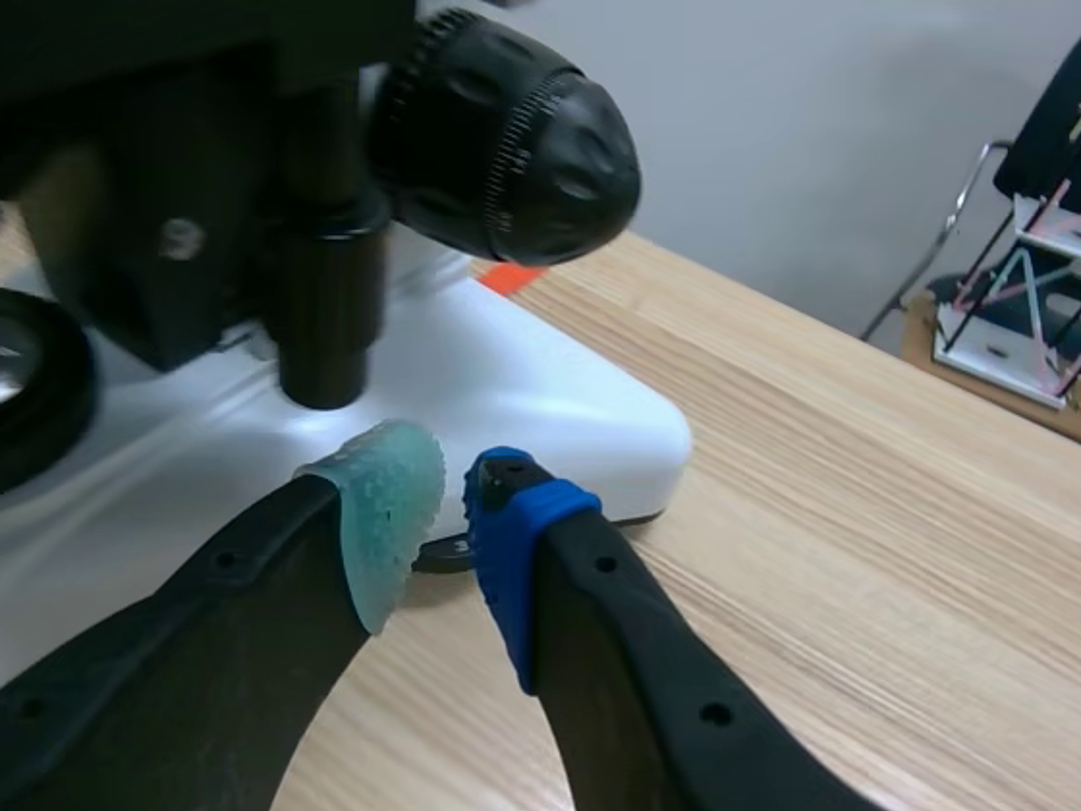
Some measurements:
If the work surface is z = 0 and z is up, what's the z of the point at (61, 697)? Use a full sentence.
The point at (61, 697) is 141 mm above the work surface.

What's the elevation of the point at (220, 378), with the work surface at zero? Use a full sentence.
The point at (220, 378) is 70 mm above the work surface.

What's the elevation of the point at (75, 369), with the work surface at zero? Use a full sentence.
Relative to the work surface, the height of the point at (75, 369) is 82 mm.

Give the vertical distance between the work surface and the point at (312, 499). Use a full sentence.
The point at (312, 499) is 130 mm above the work surface.

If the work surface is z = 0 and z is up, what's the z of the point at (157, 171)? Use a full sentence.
The point at (157, 171) is 135 mm above the work surface.

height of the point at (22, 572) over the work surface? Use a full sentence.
Relative to the work surface, the height of the point at (22, 572) is 61 mm.

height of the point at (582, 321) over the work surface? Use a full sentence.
Relative to the work surface, the height of the point at (582, 321) is 0 mm.

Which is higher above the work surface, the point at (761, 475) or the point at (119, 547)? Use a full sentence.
Of the point at (761, 475) and the point at (119, 547), the point at (119, 547) is higher.

